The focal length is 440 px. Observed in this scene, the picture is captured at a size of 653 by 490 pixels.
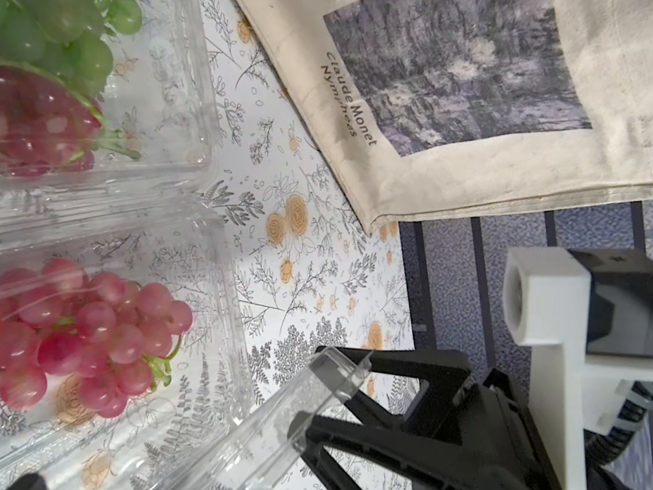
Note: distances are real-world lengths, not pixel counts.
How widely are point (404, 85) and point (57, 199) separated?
0.295 meters

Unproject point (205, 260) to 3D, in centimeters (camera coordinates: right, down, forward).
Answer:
(-9.0, 1.0, 31.1)

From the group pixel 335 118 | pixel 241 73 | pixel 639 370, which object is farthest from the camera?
pixel 335 118

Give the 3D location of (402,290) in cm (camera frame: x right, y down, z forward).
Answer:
(10.5, 6.3, 67.1)

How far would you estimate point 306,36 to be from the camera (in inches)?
15.36

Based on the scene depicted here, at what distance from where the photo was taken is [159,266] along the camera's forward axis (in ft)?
0.893

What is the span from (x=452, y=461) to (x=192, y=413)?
18.1cm

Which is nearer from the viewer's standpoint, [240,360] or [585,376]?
[585,376]

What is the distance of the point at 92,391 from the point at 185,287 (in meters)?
0.110

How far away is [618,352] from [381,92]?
294 mm

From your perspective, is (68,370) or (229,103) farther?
(229,103)

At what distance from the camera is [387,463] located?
0.617ft

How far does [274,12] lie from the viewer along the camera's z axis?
1.233 feet

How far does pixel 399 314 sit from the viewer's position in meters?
0.651

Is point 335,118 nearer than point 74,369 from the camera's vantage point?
No

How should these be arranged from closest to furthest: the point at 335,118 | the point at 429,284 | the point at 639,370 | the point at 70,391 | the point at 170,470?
1. the point at 639,370
2. the point at 70,391
3. the point at 170,470
4. the point at 335,118
5. the point at 429,284

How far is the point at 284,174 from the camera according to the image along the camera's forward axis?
16.32 inches

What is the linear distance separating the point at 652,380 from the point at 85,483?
0.838 feet

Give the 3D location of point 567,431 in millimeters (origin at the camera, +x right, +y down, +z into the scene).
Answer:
(87, 65, 181)

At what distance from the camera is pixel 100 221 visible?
0.775 ft

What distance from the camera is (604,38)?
0.300 meters

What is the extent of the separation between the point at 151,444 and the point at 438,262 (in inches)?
21.89

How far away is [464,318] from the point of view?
725 millimetres
